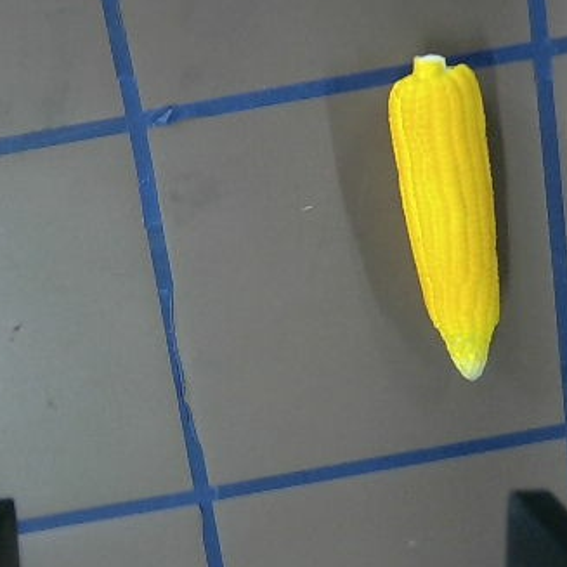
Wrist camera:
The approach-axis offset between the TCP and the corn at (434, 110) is 10.7 inches.
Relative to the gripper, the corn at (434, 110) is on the right.
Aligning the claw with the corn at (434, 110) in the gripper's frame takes 4.3 inches right and 3.5 inches up.
